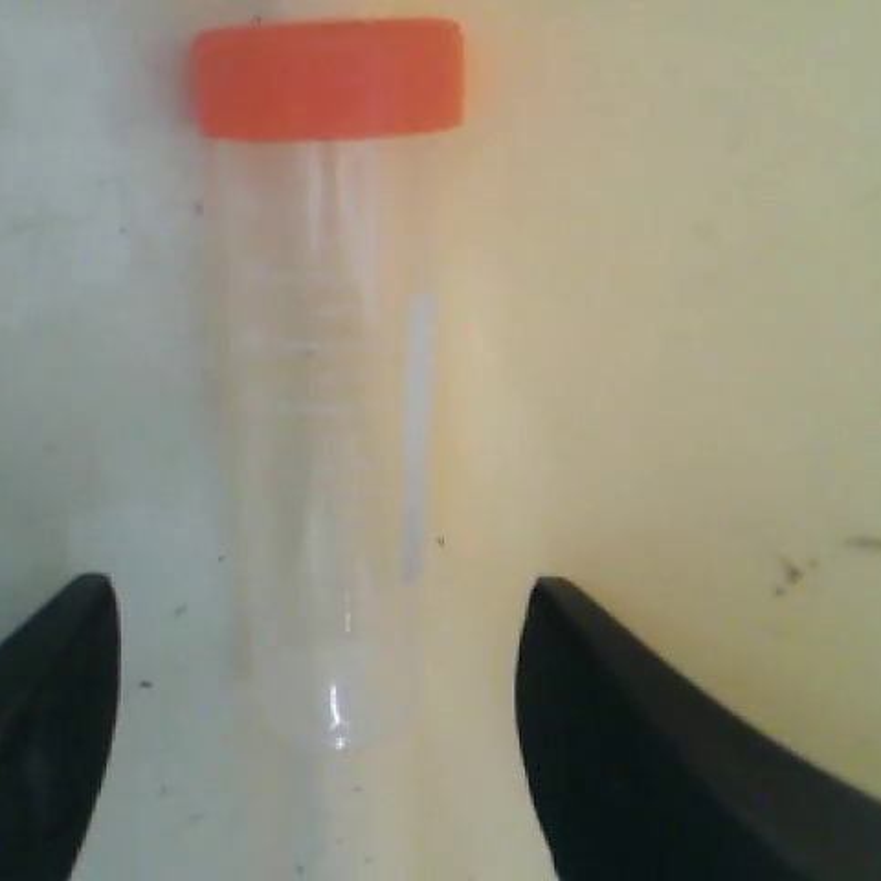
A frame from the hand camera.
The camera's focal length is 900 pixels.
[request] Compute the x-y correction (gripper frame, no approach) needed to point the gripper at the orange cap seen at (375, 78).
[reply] right 0.6 centimeters / up 7.0 centimeters
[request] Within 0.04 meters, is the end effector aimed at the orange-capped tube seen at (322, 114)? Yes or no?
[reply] no
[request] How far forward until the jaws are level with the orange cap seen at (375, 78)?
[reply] 0.9 centimeters
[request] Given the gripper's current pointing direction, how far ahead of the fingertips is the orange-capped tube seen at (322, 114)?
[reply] 0.7 centimeters
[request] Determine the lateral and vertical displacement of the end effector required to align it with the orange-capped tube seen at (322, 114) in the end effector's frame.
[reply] left 0.1 centimeters / up 6.7 centimeters
